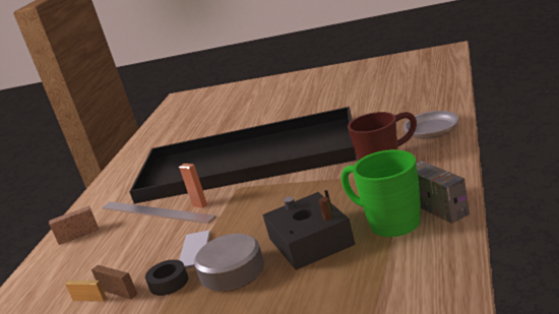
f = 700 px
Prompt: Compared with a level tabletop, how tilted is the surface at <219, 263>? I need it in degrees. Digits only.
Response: 2

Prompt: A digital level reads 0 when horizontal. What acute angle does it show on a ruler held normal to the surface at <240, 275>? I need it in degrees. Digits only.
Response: 0

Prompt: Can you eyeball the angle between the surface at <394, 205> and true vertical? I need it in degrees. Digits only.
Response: 4

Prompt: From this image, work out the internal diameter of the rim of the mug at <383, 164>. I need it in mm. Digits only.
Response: 69

